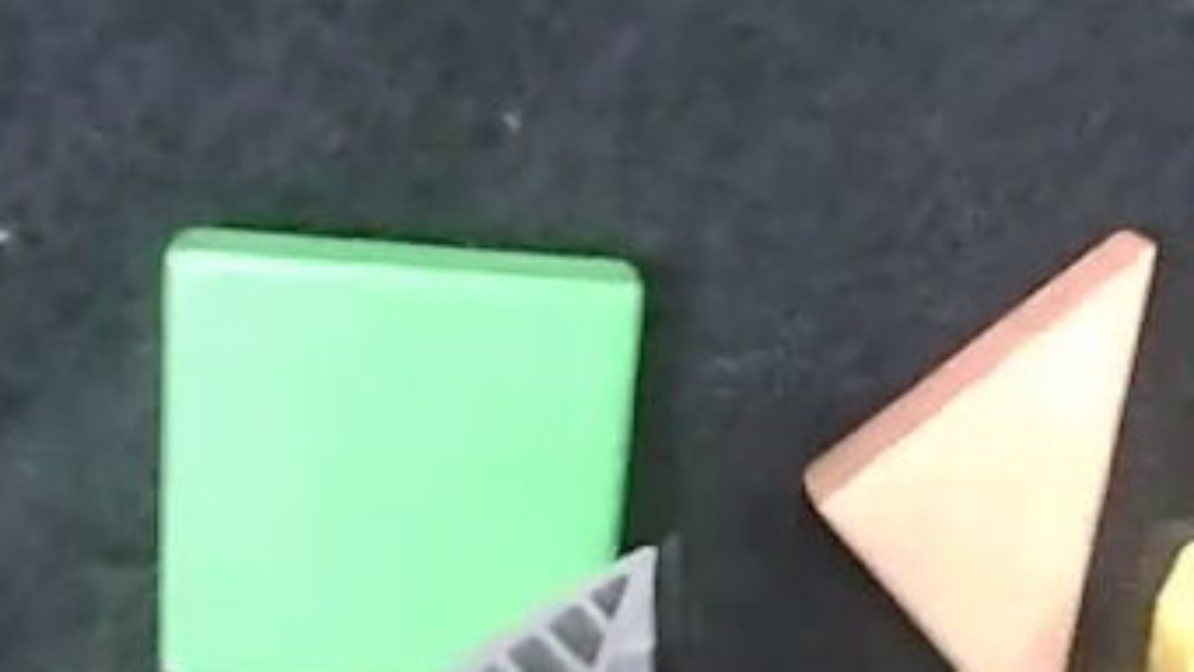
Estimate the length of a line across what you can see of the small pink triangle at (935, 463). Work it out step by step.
Physical size ≈ 2.4 cm
Endpoints: (838, 442), (1101, 500)
Size in pixels = √((1101 - 838)² + (500 - 442)²) = 269 px
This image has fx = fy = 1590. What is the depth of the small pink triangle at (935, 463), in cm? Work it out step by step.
Depth = focal length × physical size / size in pixels = 1590 × 2.4 / 269 = 14.2 cm
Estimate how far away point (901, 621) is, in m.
0.144
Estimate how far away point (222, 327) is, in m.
0.124
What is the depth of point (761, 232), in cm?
13.0
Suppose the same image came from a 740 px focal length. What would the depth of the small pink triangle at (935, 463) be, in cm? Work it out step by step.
Depth = focal length × physical size / size in pixels = 740 × 2.4 / 269 = 6.6 cm
